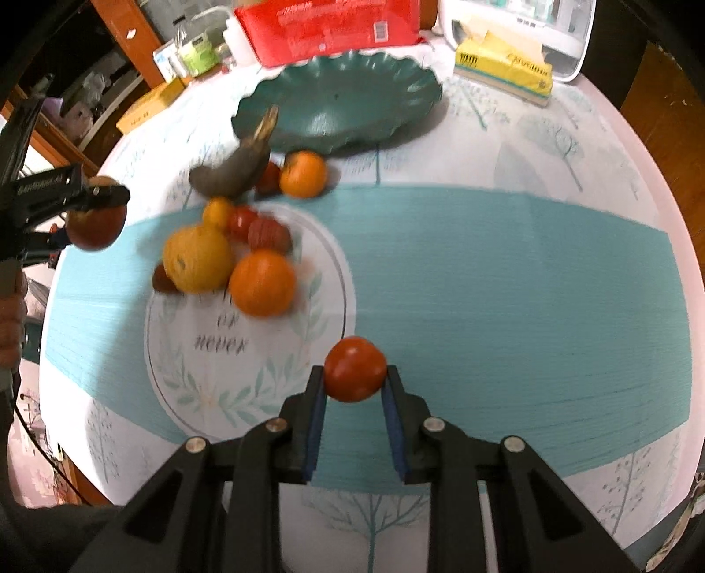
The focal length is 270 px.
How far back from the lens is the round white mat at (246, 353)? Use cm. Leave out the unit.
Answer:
18.5
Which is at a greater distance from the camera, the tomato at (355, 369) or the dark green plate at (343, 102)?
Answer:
dark green plate
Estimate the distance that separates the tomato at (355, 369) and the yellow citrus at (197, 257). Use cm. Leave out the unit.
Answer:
13.7
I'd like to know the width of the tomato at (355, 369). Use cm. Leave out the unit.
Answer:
2.8
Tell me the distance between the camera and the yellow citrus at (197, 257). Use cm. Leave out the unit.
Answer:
16.5
